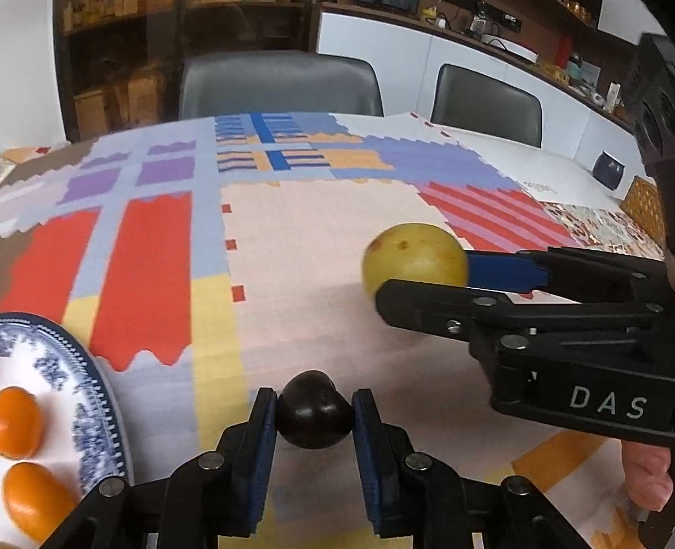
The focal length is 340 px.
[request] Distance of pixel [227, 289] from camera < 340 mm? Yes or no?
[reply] yes
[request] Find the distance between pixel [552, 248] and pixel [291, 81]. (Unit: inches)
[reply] 20.7 in
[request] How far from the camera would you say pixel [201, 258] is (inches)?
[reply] 8.2 in
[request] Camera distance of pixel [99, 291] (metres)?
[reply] 0.174 m
